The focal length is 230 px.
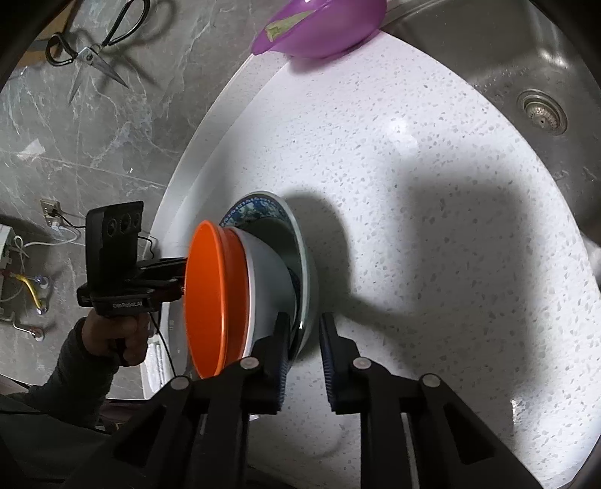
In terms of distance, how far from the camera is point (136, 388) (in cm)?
72.3

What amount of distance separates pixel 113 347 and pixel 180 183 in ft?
1.407

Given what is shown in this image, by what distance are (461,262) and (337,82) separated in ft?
0.687

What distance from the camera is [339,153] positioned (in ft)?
0.549

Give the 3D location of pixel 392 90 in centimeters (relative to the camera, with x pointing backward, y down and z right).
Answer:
(-13.5, -13.5, 7.2)

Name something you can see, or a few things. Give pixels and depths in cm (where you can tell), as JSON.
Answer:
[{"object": "purple bowl", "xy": [319, 29]}, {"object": "plate", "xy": [300, 240]}, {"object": "steel sink", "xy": [541, 109]}, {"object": "orange bowl", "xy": [206, 296], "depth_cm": 17.4}]

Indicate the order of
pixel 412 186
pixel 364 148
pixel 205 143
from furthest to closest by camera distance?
pixel 205 143
pixel 364 148
pixel 412 186

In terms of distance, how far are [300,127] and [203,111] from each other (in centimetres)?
27.3

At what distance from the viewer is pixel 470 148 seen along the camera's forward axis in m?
0.093

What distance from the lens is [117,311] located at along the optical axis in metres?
0.147

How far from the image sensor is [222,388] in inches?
2.45

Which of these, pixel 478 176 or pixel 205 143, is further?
pixel 205 143

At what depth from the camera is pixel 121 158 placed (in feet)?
1.211

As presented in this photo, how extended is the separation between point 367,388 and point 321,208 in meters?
0.134

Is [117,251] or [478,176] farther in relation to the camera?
[117,251]

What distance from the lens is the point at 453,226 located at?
3.91 inches

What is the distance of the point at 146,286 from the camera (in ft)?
0.565

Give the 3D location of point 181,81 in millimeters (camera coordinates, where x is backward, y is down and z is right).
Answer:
(-270, -315, -211)
